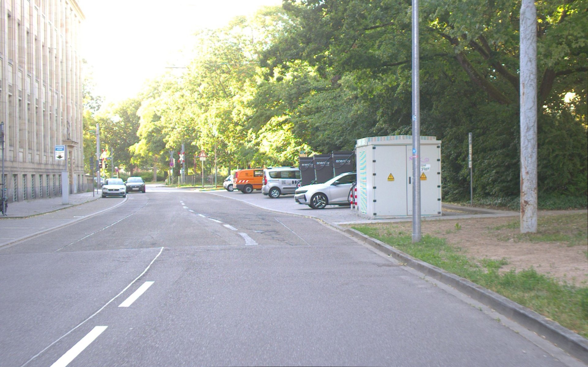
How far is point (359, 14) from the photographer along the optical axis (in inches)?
1140

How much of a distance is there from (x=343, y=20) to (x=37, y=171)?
1198 inches

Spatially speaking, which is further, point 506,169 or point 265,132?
point 265,132

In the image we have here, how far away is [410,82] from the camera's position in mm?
42127

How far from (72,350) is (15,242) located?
15904mm

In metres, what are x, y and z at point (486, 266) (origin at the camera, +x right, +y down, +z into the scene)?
(2.91, 1.29, 15.73)

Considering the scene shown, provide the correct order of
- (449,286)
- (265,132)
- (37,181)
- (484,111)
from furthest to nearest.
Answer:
(265,132)
(37,181)
(484,111)
(449,286)

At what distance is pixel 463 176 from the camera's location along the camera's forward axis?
41549mm

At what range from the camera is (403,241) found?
2143cm

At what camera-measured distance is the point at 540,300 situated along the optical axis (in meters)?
11.2

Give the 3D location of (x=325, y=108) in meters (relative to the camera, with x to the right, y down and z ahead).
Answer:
(2.07, -4.36, 64.58)

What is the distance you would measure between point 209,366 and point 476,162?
98.9 ft

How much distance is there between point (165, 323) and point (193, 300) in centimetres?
191

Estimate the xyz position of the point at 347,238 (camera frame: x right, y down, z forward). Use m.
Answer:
(1.25, 1.31, 23.63)

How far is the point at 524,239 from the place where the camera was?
66.4ft

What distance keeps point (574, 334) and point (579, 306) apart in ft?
5.73

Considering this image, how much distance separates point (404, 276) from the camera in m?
15.5

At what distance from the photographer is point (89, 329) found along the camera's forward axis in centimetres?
1016

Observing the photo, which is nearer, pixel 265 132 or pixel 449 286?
pixel 449 286

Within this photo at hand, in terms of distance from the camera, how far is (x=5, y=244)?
2340 cm

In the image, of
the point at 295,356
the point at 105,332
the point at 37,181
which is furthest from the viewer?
the point at 37,181

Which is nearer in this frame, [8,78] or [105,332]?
[105,332]

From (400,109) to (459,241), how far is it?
2477 cm
